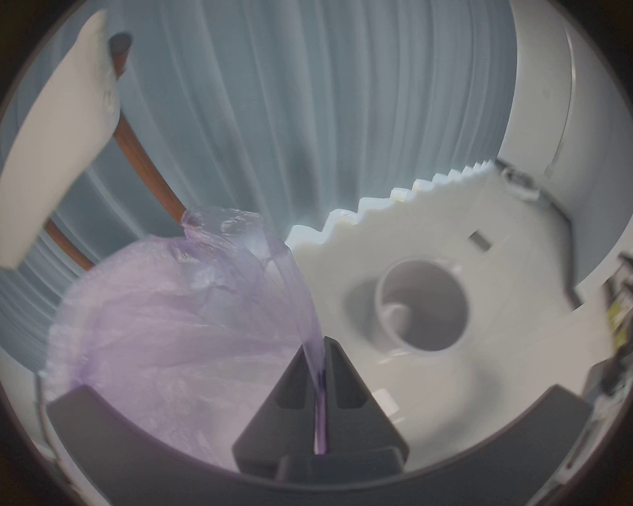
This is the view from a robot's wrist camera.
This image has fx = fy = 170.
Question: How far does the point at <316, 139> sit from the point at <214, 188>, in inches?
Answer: Around 12.6 inches, point to point.

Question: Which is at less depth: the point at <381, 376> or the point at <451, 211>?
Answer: The point at <381, 376>, I think.

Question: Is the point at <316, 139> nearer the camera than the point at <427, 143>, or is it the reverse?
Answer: The point at <316, 139>.

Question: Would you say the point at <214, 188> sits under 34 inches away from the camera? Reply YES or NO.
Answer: YES

